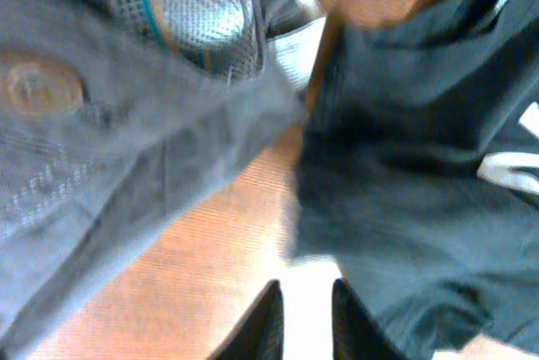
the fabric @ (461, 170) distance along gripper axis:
123 mm
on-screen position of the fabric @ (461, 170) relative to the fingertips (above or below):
above
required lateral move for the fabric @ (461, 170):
right
